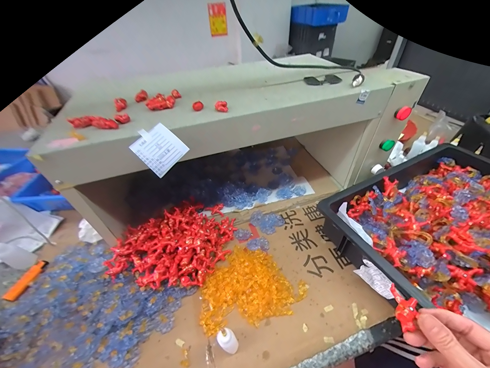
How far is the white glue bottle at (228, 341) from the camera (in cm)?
31.3
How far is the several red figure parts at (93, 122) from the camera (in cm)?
31.4
